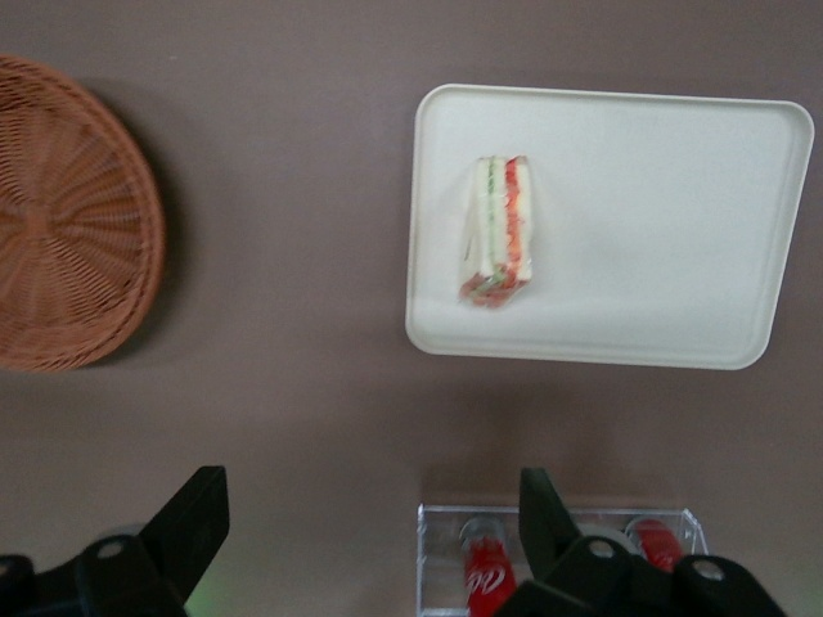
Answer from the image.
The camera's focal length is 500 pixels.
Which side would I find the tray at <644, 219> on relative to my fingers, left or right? right
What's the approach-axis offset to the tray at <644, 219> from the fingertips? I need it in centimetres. 35.5
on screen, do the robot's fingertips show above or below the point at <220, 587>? above
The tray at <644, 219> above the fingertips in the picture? yes
